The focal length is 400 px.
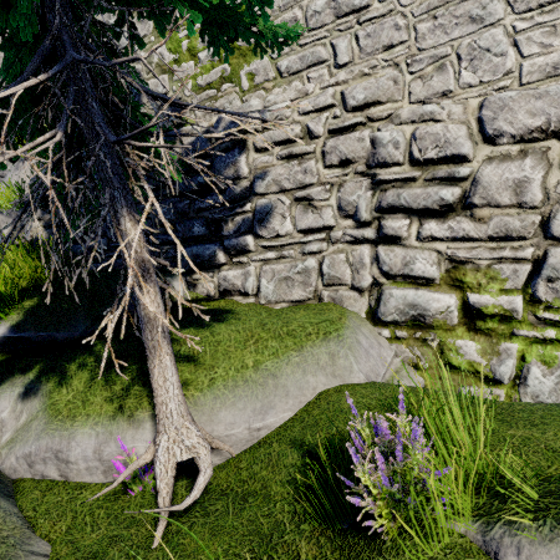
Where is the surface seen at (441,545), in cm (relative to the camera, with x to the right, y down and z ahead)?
(85, 143, 220)

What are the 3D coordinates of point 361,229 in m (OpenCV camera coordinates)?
(1.04, -0.65, 5.40)

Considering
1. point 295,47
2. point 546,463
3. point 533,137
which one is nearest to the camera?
point 546,463

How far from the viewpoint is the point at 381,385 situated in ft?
13.7

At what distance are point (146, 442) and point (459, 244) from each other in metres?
4.09

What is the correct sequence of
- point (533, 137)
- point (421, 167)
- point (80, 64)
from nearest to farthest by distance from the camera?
point (80, 64) → point (533, 137) → point (421, 167)

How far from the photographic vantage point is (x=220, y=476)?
3.75 meters

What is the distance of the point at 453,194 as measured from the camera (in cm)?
482

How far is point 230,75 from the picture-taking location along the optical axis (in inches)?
252

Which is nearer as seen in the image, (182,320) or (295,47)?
(182,320)

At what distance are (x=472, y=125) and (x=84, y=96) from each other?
4.16 m

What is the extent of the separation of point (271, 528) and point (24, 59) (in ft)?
14.6

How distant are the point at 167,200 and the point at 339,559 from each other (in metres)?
5.65

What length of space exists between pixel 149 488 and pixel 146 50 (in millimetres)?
7026

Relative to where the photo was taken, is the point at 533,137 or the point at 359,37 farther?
the point at 359,37

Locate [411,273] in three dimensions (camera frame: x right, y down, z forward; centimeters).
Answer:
(156, -7, 503)

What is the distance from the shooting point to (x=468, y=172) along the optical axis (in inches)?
187

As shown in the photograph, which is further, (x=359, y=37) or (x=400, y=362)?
(x=359, y=37)

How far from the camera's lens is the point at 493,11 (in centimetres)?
492

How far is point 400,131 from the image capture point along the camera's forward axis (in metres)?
5.13

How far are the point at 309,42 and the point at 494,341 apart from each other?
4650 millimetres

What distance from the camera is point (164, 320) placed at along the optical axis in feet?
10.3

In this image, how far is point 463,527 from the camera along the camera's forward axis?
2.10m
